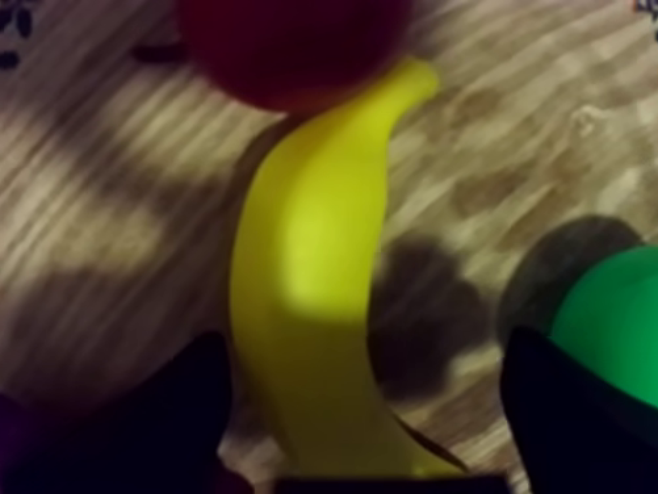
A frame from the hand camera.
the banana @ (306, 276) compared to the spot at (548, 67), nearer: The banana @ (306, 276).
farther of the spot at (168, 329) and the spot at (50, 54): The spot at (168, 329).
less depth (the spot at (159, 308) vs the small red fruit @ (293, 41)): The small red fruit @ (293, 41).
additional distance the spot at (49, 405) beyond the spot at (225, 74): 4.2 centimetres.
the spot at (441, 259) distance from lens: 15.4 centimetres.
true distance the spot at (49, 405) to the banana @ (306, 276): 10.0 centimetres.
